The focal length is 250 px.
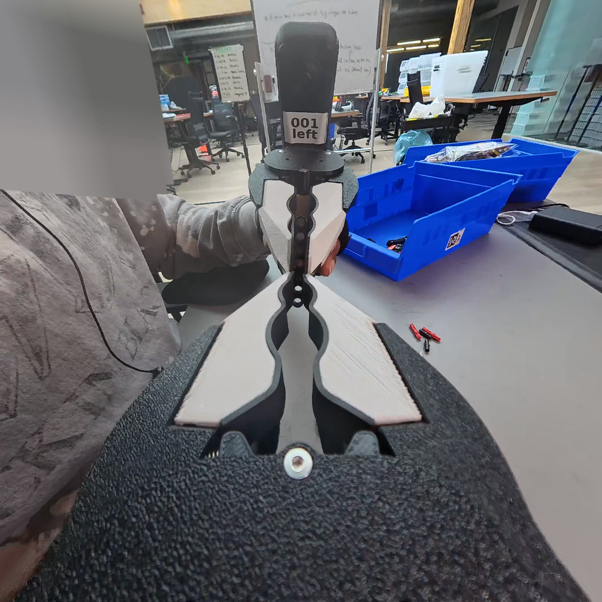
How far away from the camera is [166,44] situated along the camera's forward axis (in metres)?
4.87

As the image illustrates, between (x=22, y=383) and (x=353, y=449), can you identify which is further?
(x=22, y=383)

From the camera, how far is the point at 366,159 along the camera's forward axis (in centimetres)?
402.6

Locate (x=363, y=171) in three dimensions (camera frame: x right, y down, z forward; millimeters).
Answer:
(881, -1817, 3541)

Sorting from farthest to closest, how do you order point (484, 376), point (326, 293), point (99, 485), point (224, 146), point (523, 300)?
point (224, 146) → point (523, 300) → point (484, 376) → point (326, 293) → point (99, 485)

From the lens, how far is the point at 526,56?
4418 mm

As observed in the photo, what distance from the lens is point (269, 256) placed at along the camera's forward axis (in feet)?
1.60

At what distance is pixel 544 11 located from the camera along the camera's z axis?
4.08 meters

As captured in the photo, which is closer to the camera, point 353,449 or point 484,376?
point 353,449

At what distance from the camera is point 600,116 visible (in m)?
3.51

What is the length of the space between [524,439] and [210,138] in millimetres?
5200

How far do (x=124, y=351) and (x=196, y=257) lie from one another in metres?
0.20

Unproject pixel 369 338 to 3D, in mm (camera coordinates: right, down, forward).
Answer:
(24, 13, 90)

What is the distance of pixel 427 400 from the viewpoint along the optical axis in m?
0.07

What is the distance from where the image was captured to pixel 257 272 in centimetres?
42.4

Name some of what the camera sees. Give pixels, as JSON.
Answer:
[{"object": "black holed beam", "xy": [298, 289]}]

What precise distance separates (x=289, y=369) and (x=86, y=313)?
19.1cm

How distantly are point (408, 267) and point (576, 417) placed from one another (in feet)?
0.77
